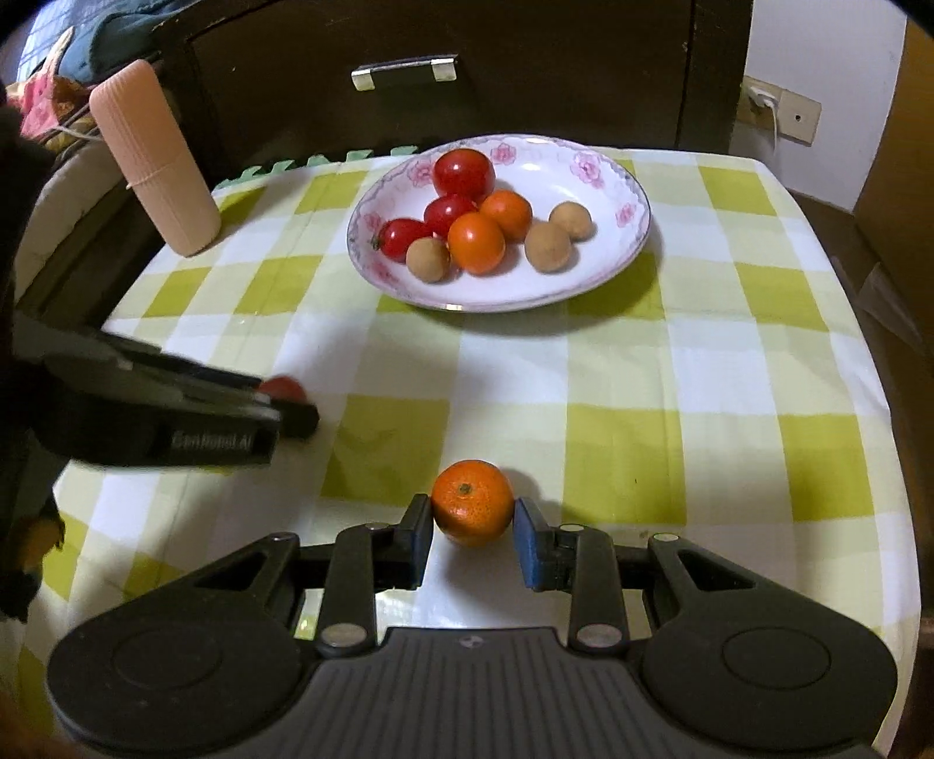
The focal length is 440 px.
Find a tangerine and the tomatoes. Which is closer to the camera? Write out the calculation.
Tangerine: at (473, 509), depth ≈ 13.6 cm
Tomatoes: at (449, 213), depth ≈ 24.6 cm
Compare the depths: 13.6 < 24.6
Closer to the camera: tangerine
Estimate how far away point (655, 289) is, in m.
0.232
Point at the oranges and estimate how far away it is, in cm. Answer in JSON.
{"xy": [476, 243], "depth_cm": 22.6}
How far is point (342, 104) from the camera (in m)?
0.319
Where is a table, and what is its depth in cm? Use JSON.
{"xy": [671, 373], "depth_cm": 20.4}
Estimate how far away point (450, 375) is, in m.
0.222
